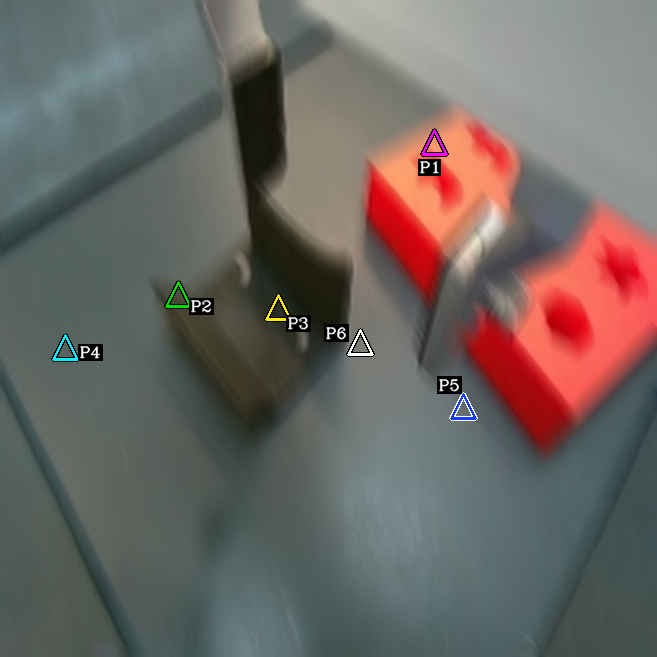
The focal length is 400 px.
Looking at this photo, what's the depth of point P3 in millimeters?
352 mm
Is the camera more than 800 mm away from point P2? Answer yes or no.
no
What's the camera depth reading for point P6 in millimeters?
346 mm
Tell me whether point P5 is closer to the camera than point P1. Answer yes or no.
yes
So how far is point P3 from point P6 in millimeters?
75 mm
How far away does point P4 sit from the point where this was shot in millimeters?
339 mm
